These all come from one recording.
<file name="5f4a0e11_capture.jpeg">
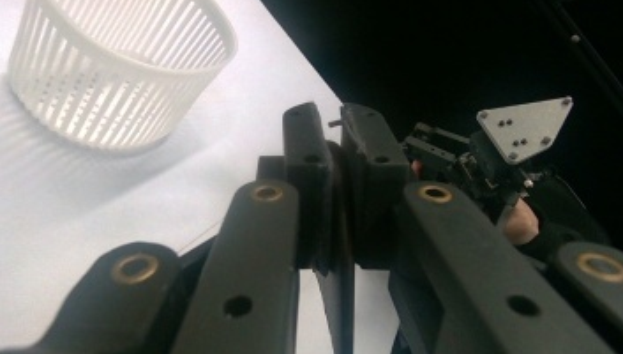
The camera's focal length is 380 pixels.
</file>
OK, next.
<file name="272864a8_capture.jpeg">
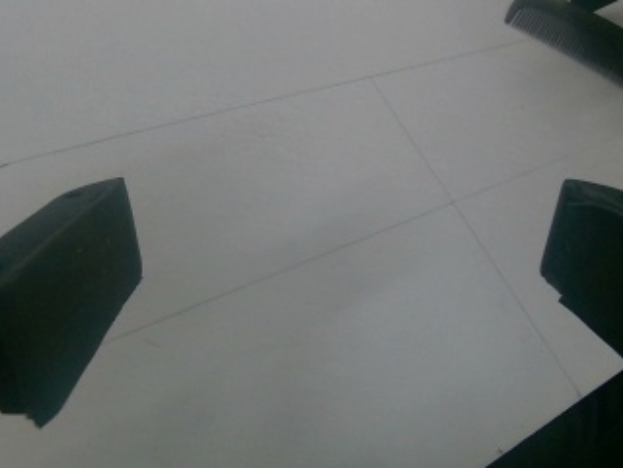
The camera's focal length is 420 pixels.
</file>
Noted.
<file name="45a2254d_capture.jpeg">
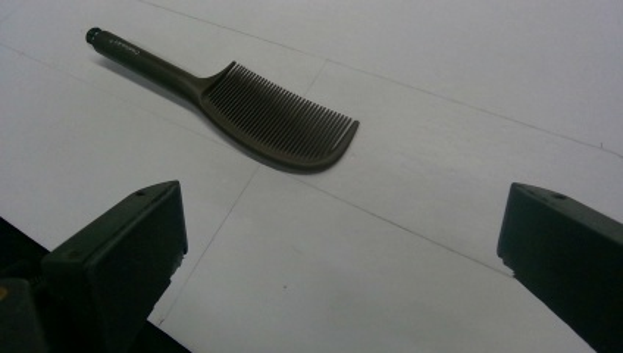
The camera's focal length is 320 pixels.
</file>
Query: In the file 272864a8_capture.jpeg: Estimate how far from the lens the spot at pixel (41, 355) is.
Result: roughly 6.2cm
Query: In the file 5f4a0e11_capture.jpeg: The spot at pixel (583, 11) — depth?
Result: roughly 102.9cm
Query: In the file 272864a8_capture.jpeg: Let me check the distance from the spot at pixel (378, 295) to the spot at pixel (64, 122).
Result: roughly 16.9cm
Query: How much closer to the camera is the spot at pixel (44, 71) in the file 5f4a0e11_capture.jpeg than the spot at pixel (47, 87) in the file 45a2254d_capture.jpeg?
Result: 3.5cm
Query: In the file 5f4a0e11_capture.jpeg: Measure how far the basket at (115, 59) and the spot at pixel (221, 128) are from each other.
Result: roughly 17.7cm
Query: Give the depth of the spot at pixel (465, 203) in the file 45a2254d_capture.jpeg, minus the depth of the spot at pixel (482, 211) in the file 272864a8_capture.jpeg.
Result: -4.4cm
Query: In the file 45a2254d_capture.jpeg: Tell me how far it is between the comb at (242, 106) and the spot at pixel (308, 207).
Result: roughly 8.5cm
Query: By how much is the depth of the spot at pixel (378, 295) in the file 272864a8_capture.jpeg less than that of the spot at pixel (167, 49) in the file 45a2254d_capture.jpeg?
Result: 6.3cm
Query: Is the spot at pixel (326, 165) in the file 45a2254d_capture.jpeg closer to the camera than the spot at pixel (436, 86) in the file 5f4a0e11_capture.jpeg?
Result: yes
